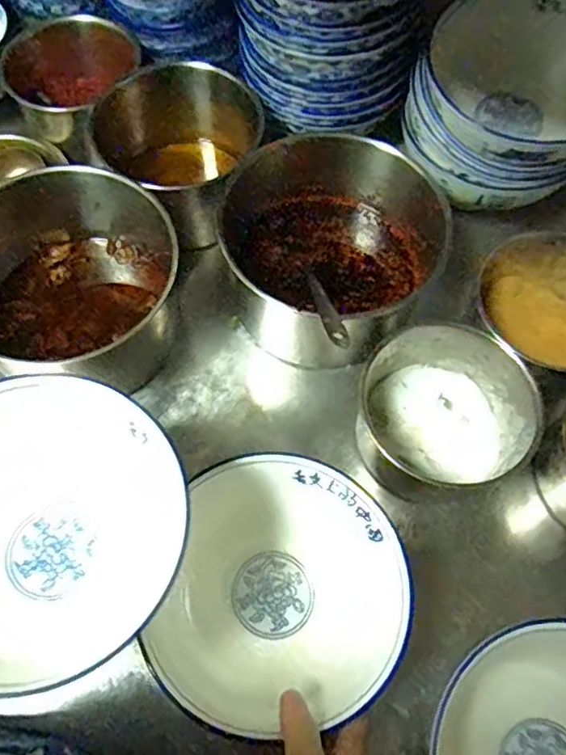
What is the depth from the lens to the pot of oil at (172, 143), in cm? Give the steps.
Edges: (90, 116), (217, 239)
Real span parallel to the image plane ~ 19.3 cm
Span in the image = sqrt((217 - 90)**2 + (239 - 116)**2) = 177 px
Focal length ~ 630 px
Distance from the camera = focal length * real span / span in the image = 630 * 19.3 / 177 = 68.7 cm
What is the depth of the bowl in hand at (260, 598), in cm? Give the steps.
Edges: (274, 454), (274, 741)
Real span parallel to the image plane ~ 22.2 cm
Span in the image = 741 - 454 = 287 px
Distance from the camera = focal length * real span / span in the image = 630 * 22.2 / 287 = 48.7 cm
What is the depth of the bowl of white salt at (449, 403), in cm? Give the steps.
Edges: (356, 417), (544, 417)
Real span parallel to the image plane ~ 17.1 cm
Span in the image = 544 - 356 = 188 px
Distance from the camera = focal length * real span / span in the image = 630 * 17.1 / 188 = 57.3 cm
